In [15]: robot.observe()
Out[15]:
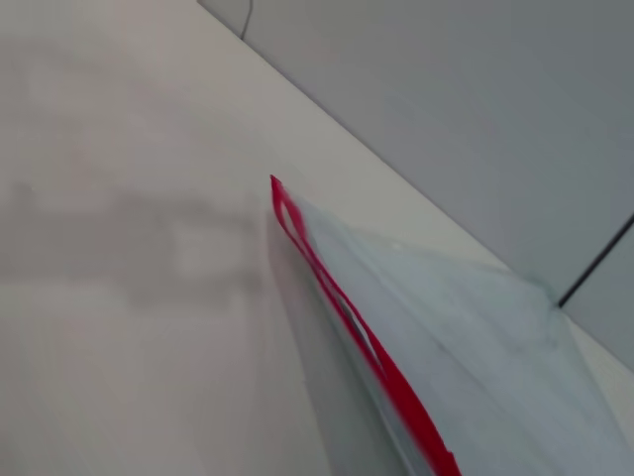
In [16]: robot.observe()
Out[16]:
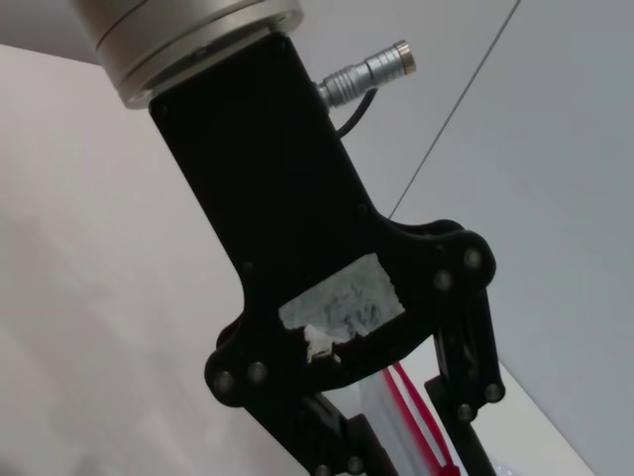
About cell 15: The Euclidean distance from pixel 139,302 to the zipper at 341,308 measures 12 centimetres.
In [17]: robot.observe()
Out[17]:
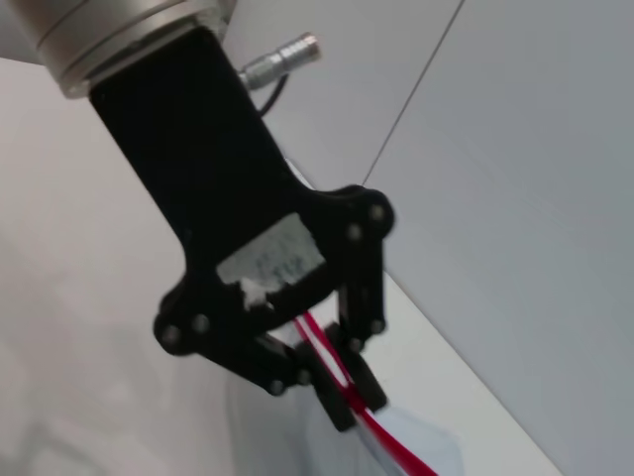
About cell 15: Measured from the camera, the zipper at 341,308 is 36 centimetres away.
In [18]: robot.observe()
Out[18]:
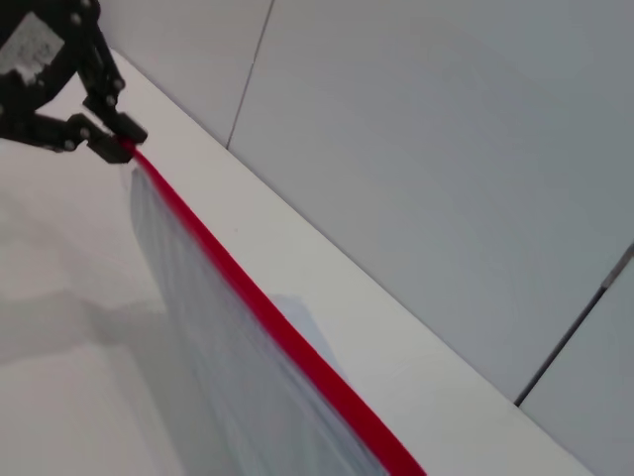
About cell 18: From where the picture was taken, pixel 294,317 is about 46 centimetres away.
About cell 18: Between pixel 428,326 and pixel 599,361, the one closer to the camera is pixel 599,361.
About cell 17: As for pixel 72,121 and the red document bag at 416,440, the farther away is pixel 72,121.
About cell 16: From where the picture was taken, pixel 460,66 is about 57 centimetres away.
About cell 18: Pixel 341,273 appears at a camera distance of 53 centimetres.
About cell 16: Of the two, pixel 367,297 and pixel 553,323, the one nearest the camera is pixel 367,297.
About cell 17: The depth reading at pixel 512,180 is 51 centimetres.
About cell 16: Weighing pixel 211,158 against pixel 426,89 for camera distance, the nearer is pixel 211,158.
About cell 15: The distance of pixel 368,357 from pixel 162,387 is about 12 centimetres.
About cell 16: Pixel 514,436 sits 48 centimetres from the camera.
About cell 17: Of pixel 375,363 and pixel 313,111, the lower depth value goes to pixel 375,363.
